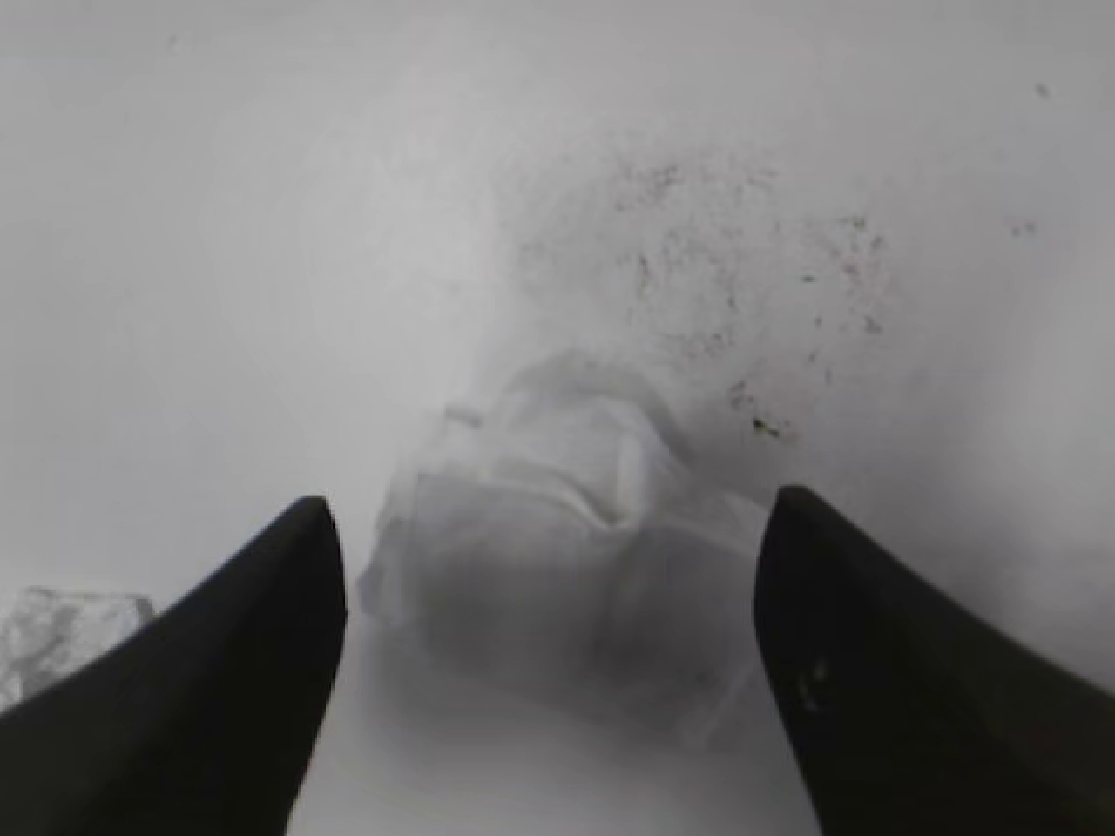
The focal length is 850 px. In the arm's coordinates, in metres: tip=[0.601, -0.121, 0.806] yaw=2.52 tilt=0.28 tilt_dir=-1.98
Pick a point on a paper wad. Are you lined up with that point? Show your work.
Paper wad: pixel (567, 525)
Going straight down, the gripper lands at: (556, 539)
Error right in the image ≈ 0.002 m
Error up in the image ≈ 0.003 m
Image right, in the arm's axes = (cos(yaw), sin(yaw)) = (cos(2.52), sin(2.52)) = (-0.813, 0.582)
Image up, in the arm's axes = (-sin(yaw), cos(yaw)) = (-0.582, -0.813)
Move = error right × image right + error up × image up = 0.002 × (-0.813, 0.582) + 0.003 × (-0.582, -0.813) = (-0.003, -0.001) m
Target = tip + move = (0.601, -0.121) + (-0.003, -0.001) = (0.598, -0.122) m
Distance to move = √((-0.003)² + (-0.001)²) = 0.003 m
Lined up (within 0.02 m)? 0.003 < 0.02, so yes
